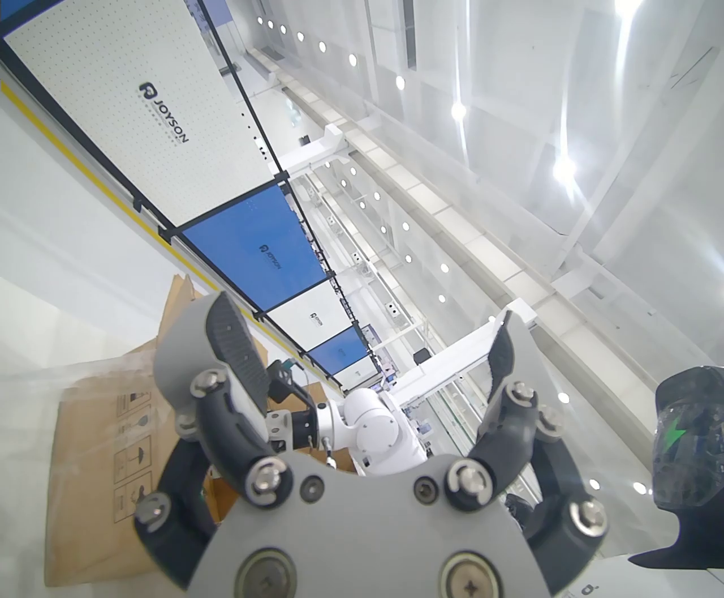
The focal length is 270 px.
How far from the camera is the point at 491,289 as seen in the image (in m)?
5.91

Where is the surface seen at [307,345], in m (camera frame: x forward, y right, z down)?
(4.378, -0.982, 0.742)

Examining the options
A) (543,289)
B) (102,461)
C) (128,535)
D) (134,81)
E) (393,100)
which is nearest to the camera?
(128,535)

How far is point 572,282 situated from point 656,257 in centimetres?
132.7

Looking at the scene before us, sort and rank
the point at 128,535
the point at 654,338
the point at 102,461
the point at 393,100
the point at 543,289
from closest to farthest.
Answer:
the point at 128,535 < the point at 102,461 < the point at 654,338 < the point at 543,289 < the point at 393,100

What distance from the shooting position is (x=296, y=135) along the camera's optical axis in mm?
7875

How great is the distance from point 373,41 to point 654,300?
7.37 meters

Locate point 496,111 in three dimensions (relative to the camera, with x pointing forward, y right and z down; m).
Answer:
(4.427, 2.162, -3.191)

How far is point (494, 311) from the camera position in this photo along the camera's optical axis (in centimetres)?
599.2

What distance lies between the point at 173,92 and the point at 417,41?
17.357 feet

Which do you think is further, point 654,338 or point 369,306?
point 369,306

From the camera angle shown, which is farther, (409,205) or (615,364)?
(409,205)

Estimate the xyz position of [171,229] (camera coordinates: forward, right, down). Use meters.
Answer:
(2.192, -1.652, -0.584)

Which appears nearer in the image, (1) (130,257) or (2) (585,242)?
(1) (130,257)

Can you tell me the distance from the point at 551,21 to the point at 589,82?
939mm

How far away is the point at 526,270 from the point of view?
17.847ft

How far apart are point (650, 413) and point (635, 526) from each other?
2.59 m

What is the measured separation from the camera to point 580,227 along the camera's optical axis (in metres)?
4.25

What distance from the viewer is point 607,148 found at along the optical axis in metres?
3.41

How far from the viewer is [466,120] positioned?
16.498ft

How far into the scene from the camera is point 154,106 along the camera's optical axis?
1.66 metres

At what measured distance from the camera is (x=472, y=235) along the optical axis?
19.466ft

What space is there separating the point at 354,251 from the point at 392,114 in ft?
11.84
